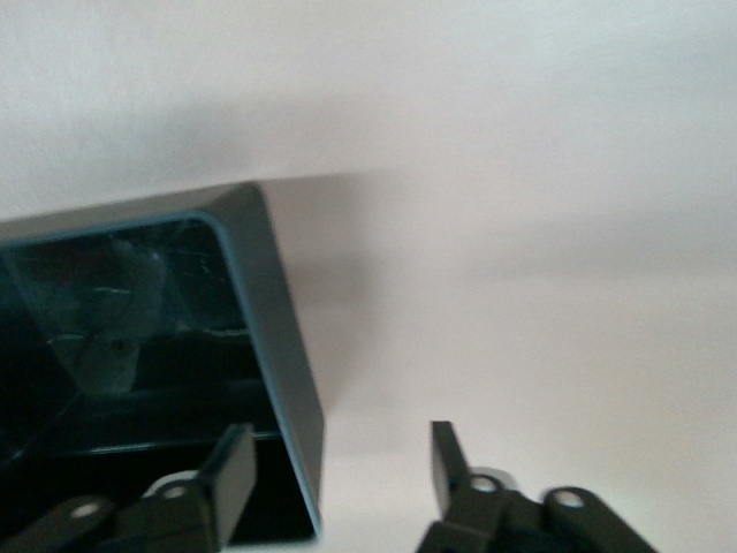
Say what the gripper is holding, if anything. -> Nothing
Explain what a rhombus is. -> A rhombus is a four-sided flat shape whose sides are all the same length.
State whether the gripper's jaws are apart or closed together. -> Apart
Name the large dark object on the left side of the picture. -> An open dark bin
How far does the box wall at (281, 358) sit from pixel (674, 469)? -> Around 14.5 inches
